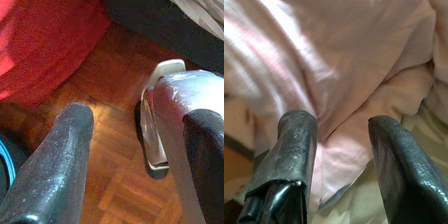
From this vantage point, how far off is the wooden floor at column 110, row 161, in m? -> ~0.609 m
Checking: how far is the point at column 181, row 24 from my camera right now, in m? -> ~0.353 m
the point at column 115, row 214 or the point at column 63, row 158 nearer to camera -> The point at column 63, row 158
What's the camera depth reading for the point at column 208, row 165, in m? -> ~0.075 m
